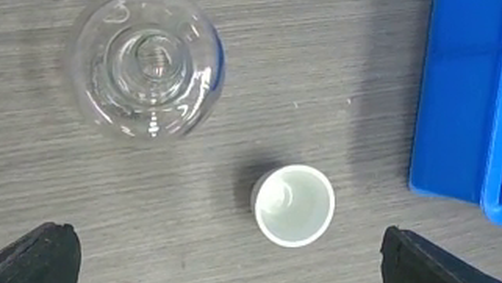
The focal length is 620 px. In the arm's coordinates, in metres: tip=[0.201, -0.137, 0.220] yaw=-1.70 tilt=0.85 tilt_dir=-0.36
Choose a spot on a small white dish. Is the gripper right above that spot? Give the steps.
Small white dish: at (293, 207)
Spot straight below the gripper: (138, 175)
Error right in the picture ≈ 0.084 m
Error up in the picture ≈ -0.017 m
Picture right, in the arm's axes = (cos(yaw), sin(yaw)) = (cos(-1.70), sin(-1.70)) = (-0.129, -0.992)
Picture up, in the arm's axes = (-sin(yaw), cos(yaw)) = (0.992, -0.129)
Move = error right × picture right + error up × picture up = 0.084 × (-0.129, -0.992) + (-0.017) × (0.992, -0.129) = (-0.028, -0.081) m
Target = tip + move = (0.201, -0.137) + (-0.028, -0.081) = (0.173, -0.218) m
Distance to move = √((-0.028)² + (-0.081)²) = 0.086 m
Lined up (within 0.02 m)? 0.086 ≥ 0.02, so no
